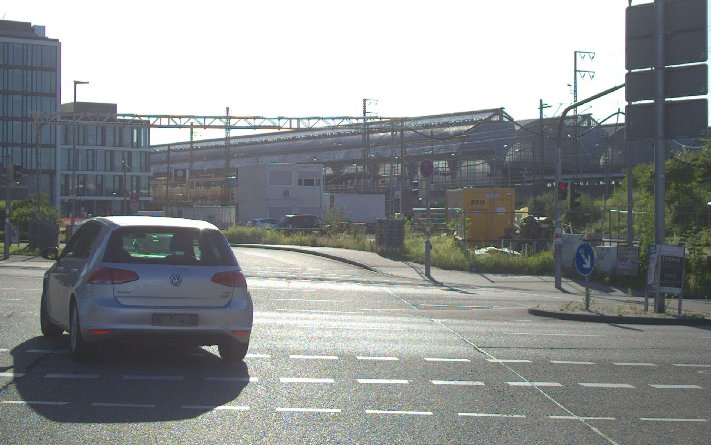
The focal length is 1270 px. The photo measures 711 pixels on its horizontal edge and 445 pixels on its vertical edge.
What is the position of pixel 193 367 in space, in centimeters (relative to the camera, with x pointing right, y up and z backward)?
(-154, -143, -1223)

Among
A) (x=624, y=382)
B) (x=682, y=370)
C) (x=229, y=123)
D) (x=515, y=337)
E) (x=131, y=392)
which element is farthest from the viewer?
(x=229, y=123)

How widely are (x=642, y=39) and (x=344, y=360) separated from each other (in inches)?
517

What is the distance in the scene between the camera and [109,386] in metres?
10.9

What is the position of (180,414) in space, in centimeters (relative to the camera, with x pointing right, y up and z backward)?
(-130, -146, -950)

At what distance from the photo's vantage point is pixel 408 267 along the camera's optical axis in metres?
43.0

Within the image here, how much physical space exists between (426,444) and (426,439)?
0.24 meters

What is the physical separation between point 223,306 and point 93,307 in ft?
3.94

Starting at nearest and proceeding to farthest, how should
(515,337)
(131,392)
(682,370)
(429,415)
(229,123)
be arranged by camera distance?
(429,415), (131,392), (682,370), (515,337), (229,123)

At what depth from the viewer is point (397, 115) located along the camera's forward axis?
51.9 metres

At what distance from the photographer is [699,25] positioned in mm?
23035

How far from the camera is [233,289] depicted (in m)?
11.8

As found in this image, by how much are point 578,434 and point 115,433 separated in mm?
3264

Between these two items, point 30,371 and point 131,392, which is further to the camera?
point 30,371

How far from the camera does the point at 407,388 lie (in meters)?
11.2

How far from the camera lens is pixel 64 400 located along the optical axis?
9.99 meters

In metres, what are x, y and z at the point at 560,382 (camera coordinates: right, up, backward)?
(1.97, -1.55, -12.05)

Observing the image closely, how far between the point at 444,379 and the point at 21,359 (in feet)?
13.8

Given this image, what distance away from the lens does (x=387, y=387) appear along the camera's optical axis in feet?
37.2

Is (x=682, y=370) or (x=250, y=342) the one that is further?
(x=682, y=370)

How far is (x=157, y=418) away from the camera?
30.4 feet

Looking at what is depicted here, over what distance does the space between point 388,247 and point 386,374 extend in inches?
1624

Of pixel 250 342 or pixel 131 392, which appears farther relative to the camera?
pixel 250 342
